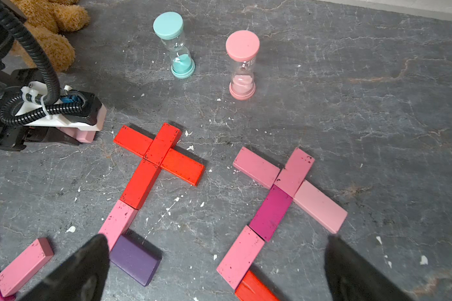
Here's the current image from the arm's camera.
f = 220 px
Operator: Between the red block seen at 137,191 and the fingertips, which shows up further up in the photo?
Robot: The red block seen at 137,191.
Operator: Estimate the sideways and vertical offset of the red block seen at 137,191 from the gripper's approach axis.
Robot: Left 11.7 cm; down 13.0 cm.
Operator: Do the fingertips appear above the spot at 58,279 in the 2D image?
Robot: Yes.
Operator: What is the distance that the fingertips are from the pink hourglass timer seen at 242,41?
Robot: 24.2 cm.
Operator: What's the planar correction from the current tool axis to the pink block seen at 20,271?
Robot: Left 25.9 cm; down 20.0 cm.
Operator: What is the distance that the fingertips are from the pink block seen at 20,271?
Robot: 34.4 cm.
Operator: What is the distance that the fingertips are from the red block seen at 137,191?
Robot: 24.2 cm.
